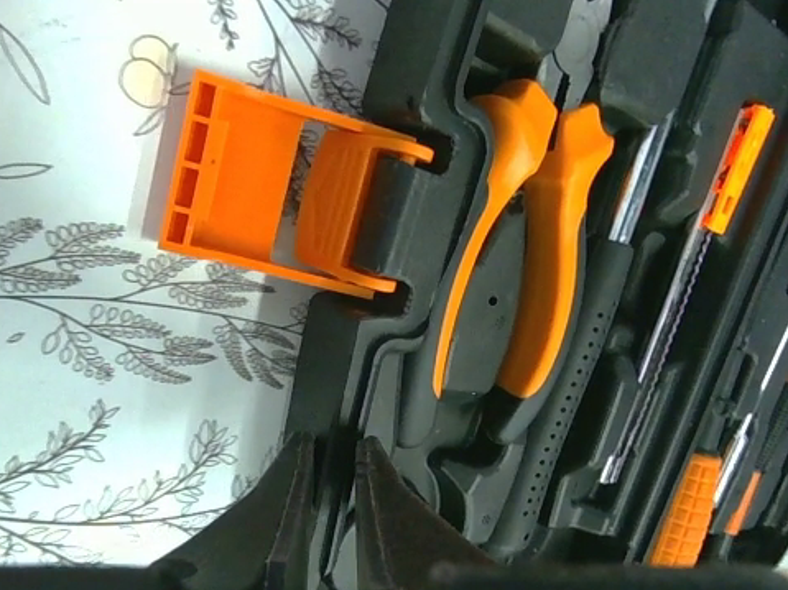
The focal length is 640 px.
If the orange latch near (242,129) had to be moved to sit on the centre marker, should it go left or right? -> right
After a quarter turn to the left, which edge would the orange latch be closer to, the top or bottom? -> bottom
